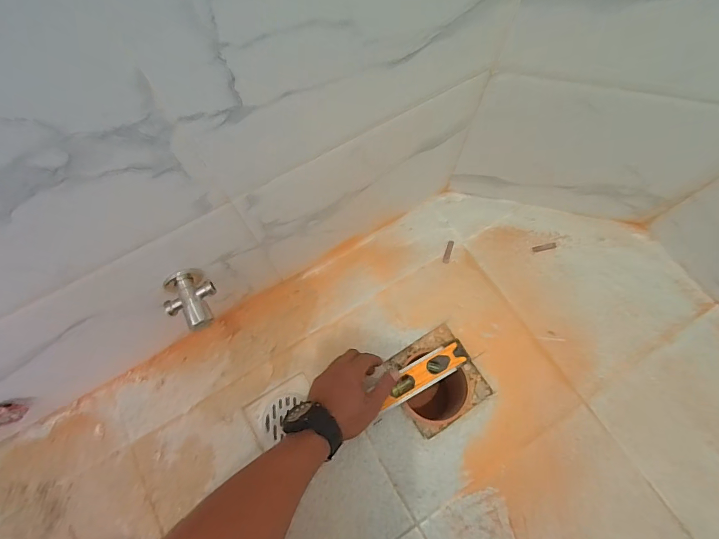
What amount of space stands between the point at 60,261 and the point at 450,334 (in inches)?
19.51

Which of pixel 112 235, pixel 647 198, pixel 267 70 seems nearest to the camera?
pixel 267 70

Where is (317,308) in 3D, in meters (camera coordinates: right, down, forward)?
(-0.068, 0.064, 0.602)

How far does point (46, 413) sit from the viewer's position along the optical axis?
1.782ft

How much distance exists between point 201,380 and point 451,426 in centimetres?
38.3

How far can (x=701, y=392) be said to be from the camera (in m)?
0.54

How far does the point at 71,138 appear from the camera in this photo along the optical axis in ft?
0.77

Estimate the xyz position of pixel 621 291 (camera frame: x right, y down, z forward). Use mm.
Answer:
(420, 35, 592)

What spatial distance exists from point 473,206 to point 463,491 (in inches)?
17.65

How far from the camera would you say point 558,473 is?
20.24 inches

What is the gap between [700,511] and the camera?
1.622 ft

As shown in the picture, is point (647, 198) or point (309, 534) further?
point (647, 198)

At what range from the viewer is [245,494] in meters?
0.32

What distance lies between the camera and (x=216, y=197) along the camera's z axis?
0.35m

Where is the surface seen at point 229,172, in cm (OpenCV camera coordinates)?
(-11.8, -8.8, 33.6)

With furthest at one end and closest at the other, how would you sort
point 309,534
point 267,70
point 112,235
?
point 309,534 > point 112,235 > point 267,70

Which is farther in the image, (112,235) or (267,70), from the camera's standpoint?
(112,235)

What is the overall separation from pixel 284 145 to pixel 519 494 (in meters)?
0.54

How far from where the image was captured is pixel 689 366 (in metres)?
0.55

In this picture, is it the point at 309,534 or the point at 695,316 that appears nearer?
the point at 309,534

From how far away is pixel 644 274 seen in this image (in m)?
0.60

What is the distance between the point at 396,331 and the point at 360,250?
0.15 meters

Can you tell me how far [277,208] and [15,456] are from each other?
0.54 m
